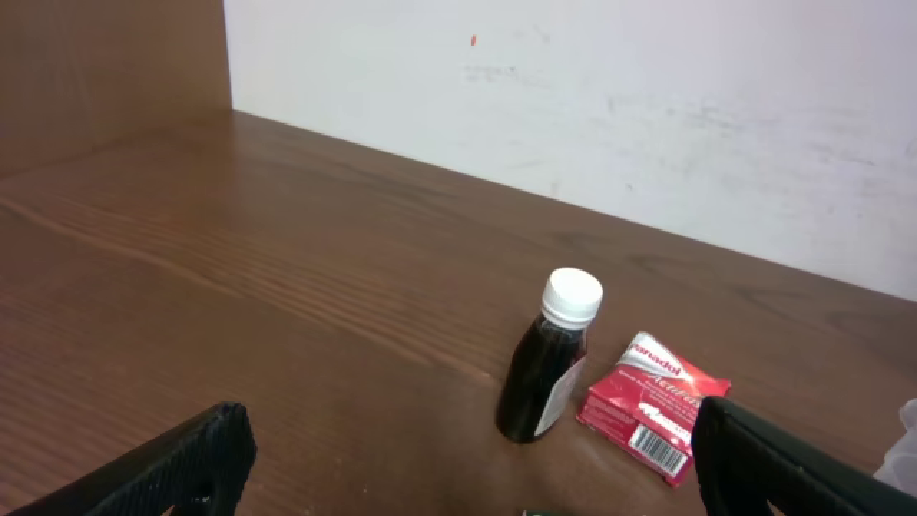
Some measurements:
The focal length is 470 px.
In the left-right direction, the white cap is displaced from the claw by 5.7 centimeters right.
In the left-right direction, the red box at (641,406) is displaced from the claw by 11.2 centimeters right.
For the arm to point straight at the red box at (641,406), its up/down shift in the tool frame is 13.5 centimeters down.
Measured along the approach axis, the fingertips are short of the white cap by 13.5 centimeters.
